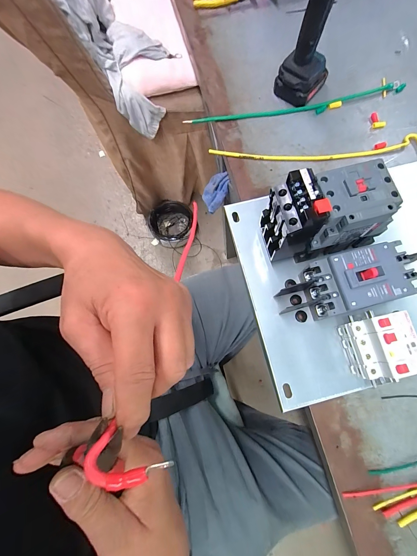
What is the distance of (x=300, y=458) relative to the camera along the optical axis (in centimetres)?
43.8

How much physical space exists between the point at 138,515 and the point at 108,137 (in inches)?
36.78

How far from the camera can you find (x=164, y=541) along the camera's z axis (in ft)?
0.604

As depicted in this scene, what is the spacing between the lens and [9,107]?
1.446 meters

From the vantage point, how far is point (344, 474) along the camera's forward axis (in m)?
0.306

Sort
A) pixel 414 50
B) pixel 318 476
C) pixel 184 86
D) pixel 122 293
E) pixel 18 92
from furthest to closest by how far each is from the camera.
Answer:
pixel 18 92
pixel 184 86
pixel 414 50
pixel 318 476
pixel 122 293

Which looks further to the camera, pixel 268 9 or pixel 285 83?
pixel 268 9

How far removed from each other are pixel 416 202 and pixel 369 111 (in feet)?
0.654

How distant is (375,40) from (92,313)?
0.769 m

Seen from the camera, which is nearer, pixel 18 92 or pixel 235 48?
pixel 235 48

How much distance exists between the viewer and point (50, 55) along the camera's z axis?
604 millimetres

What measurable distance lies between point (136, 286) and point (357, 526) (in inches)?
16.21

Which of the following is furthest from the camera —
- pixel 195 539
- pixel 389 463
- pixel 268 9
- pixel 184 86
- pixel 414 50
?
pixel 184 86

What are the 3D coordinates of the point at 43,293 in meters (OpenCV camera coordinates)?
(-0.262, 0.026, 0.420)

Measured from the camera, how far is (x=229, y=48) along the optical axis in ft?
1.823

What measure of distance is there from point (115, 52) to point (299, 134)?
623 millimetres

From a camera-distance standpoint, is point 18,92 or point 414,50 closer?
point 414,50

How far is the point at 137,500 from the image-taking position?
18.4cm

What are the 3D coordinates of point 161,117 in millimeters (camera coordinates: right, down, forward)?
(-130, -464, 757)

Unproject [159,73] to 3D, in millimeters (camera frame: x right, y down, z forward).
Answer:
(-132, -565, 727)

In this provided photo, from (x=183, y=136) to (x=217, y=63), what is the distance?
31.3 centimetres

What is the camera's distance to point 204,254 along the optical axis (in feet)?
3.558

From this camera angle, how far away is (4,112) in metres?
1.436
